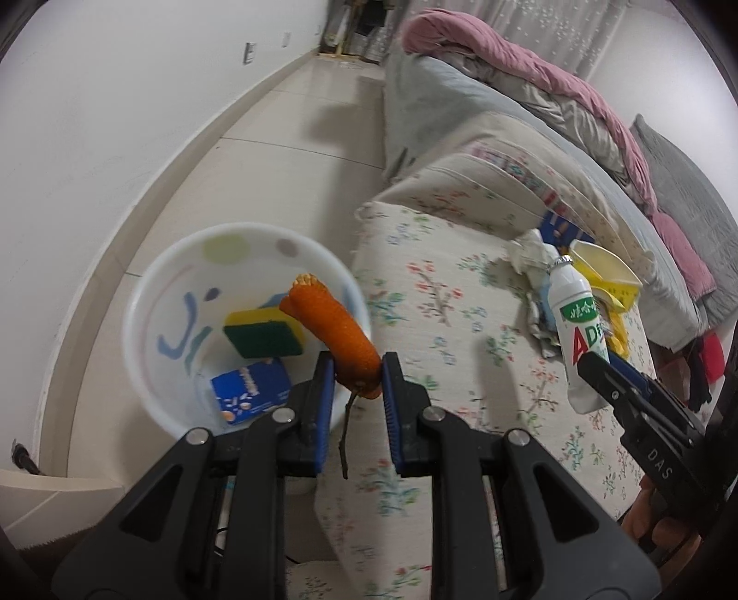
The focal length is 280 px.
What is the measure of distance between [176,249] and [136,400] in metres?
0.364

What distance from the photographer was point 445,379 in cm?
19.1

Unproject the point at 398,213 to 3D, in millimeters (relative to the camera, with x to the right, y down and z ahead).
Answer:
(41, -76, 272)

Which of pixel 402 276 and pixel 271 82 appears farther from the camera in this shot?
pixel 271 82

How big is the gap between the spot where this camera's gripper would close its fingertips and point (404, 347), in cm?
7.4

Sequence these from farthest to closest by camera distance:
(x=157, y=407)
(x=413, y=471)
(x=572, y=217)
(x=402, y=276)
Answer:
(x=572, y=217) → (x=402, y=276) → (x=157, y=407) → (x=413, y=471)

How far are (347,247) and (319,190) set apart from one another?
0.211 metres

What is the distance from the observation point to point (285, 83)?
1209 millimetres

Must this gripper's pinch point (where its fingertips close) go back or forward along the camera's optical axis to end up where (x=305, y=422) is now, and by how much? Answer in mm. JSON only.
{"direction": "back", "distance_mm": 57}

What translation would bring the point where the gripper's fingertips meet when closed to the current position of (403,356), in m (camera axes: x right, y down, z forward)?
(0.032, 0.011, 0.062)

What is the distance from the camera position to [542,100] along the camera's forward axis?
726mm

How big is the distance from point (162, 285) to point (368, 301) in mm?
174

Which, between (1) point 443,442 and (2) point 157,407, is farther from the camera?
(2) point 157,407

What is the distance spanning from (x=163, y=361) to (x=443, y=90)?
23.26 inches

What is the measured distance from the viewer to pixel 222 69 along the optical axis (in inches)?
23.77

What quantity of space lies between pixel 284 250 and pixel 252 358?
7.10 inches

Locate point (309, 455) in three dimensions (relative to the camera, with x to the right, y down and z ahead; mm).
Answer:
(-12, 42, 64)

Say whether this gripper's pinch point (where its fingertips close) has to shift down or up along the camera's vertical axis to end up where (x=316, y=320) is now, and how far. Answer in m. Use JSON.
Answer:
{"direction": "up", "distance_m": 0.023}

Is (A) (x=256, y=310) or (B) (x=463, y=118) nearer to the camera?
(A) (x=256, y=310)

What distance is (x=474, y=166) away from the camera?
10.31 inches

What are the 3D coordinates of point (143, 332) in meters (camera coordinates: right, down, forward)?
(-0.164, 0.032, 0.171)

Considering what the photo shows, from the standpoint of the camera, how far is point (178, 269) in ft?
0.686

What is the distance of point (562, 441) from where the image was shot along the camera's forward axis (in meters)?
0.187

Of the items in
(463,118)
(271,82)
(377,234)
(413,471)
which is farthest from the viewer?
(271,82)

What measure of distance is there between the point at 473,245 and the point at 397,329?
0.485ft

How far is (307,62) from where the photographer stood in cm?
158.6

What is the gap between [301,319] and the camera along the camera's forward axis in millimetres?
118
